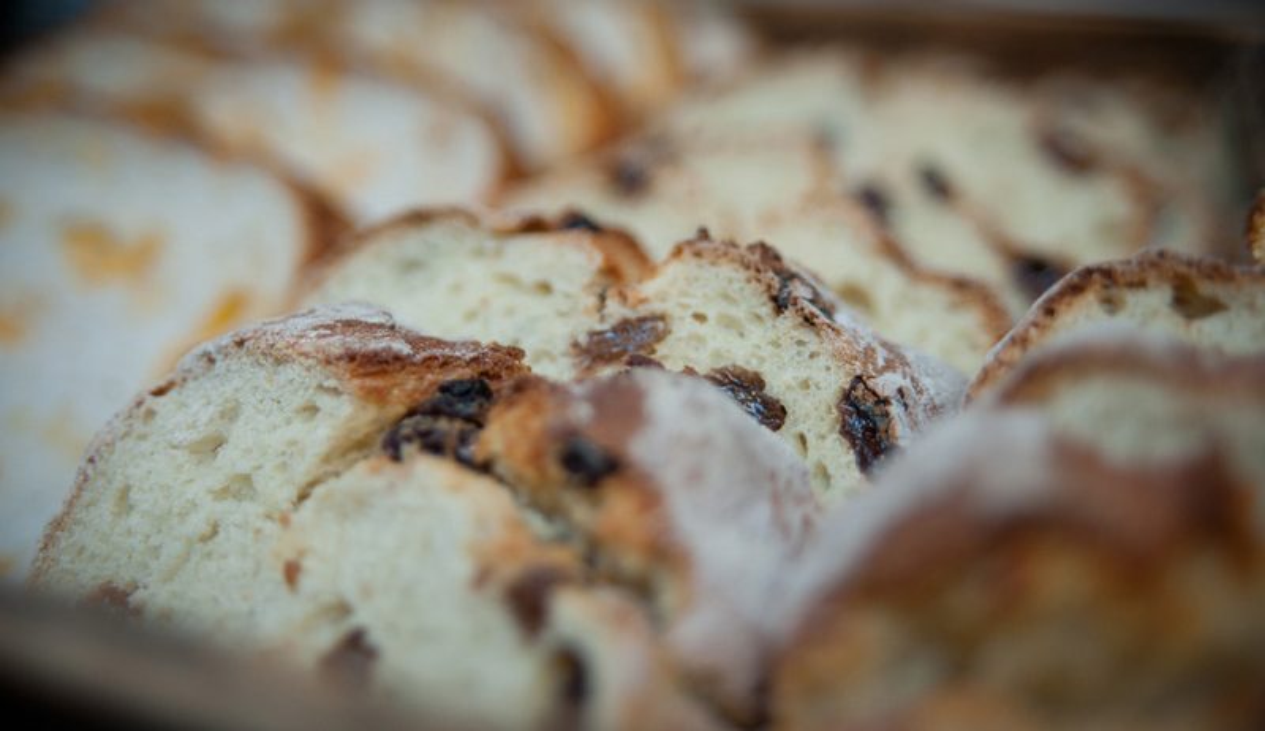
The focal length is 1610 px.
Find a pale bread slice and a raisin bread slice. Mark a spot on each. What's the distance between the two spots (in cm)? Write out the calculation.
Pale bread slice: at (660, 328), depth ≈ 24.5 cm
Raisin bread slice: at (785, 222), depth ≈ 30.8 cm
Difference across the image ≈ 3.3 cm
Depth difference = 30.8 - 24.5 = 6.3 cm
Distance = sqrt(difference across the image^2 + depth difference^2) = sqrt(3.3^2 + 6.3^2) = 7.1 cm
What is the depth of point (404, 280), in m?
0.27
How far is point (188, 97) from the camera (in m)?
0.34
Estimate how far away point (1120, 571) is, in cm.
17.3
